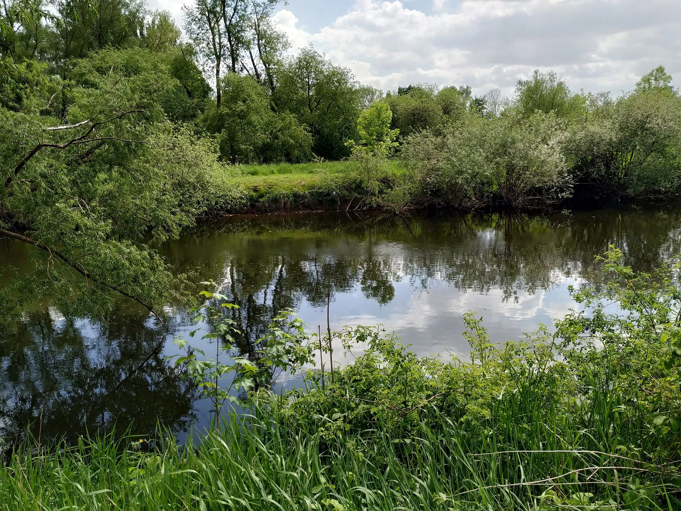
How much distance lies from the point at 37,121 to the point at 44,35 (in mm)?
36515

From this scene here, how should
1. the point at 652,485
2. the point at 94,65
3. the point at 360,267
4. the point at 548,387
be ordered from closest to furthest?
the point at 652,485 < the point at 548,387 < the point at 360,267 < the point at 94,65

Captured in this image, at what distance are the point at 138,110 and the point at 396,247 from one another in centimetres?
1263

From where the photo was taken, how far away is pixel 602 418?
4148mm

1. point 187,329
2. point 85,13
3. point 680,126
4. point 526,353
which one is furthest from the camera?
point 85,13

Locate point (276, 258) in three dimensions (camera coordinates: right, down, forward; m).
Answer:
(-2.50, 0.12, 17.75)

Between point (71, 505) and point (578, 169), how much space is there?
33.1 meters

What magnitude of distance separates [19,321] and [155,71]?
28.0m

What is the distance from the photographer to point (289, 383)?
8188 mm

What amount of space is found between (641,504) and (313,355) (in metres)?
3.72

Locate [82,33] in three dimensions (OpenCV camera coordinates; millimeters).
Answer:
(-21850, -18811, 38188)

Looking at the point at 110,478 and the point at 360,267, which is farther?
the point at 360,267

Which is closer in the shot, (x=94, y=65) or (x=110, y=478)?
(x=110, y=478)

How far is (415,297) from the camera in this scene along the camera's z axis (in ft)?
42.5

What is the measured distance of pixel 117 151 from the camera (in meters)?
10.1

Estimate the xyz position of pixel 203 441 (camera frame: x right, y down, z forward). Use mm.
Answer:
(-1343, 1820, 4406)

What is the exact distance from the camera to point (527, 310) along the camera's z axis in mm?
11391

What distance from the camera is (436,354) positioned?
29.6 ft

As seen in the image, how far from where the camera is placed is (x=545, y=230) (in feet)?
75.4

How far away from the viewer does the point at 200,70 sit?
4081 cm

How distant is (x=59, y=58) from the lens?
3762 cm

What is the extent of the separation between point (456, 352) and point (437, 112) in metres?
40.0

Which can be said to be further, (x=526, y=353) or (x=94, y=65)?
(x=94, y=65)
